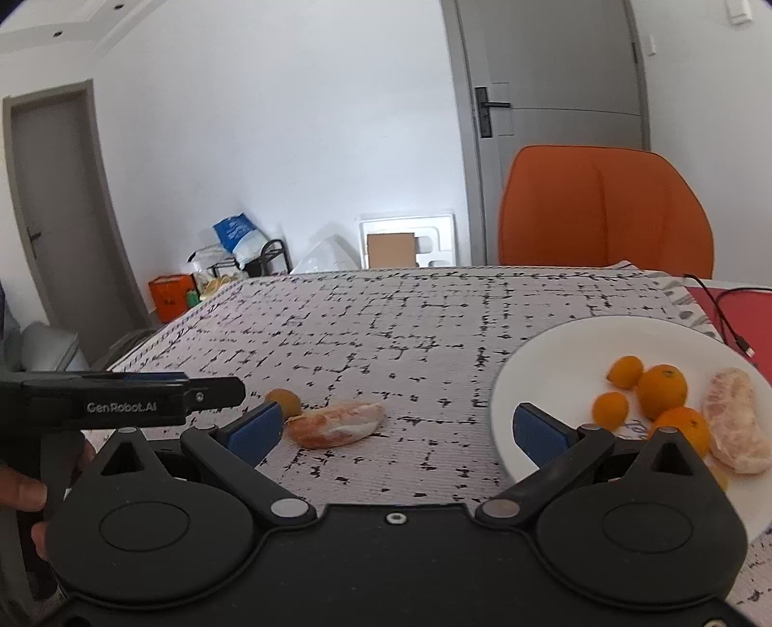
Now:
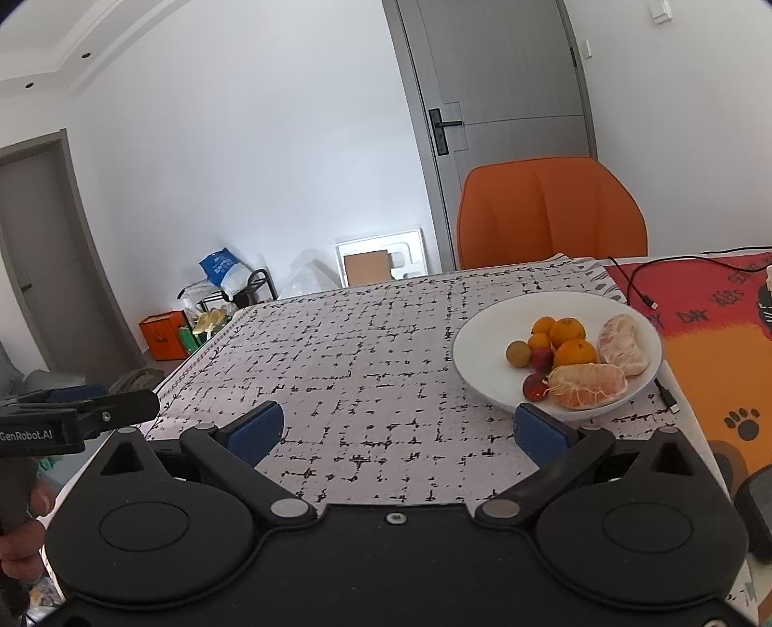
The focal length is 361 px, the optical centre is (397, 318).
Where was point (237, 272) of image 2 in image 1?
[252, 239]
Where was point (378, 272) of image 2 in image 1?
[402, 256]
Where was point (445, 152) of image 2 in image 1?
[488, 135]
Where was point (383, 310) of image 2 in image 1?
[393, 307]
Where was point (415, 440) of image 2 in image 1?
hidden
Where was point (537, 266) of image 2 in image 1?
[601, 274]
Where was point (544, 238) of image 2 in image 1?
[600, 235]
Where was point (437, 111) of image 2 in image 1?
[484, 90]
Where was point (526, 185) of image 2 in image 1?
[584, 174]
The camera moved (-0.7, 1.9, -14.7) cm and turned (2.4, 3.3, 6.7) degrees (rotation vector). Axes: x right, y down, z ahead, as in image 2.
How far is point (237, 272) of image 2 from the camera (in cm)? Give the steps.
Match in image 1: (252, 239)
Lens distortion: too large to triangulate
Depth: about 192.6 cm
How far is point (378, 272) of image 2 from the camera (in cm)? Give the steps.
Match in image 1: (402, 256)
Lens distortion: small
Corrected for the turn = (402, 256) rotated by (-2.4, -3.3, -6.7) degrees = (375, 272)
Parallax in x = 375 - 378 = -3 px, too small to triangulate
Depth: about 187.7 cm
